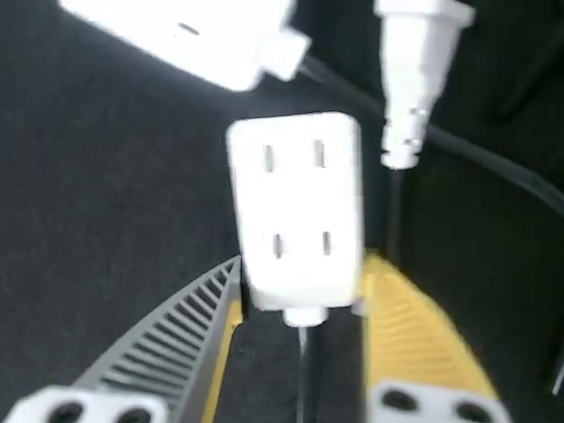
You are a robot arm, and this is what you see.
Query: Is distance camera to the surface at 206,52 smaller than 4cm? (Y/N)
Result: N.
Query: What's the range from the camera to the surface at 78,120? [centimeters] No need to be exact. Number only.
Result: 13
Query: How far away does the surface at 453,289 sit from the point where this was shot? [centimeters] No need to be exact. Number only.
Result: 13
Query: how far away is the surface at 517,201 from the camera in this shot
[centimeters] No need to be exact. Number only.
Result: 12
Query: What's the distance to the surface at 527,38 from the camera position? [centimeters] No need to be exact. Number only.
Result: 11
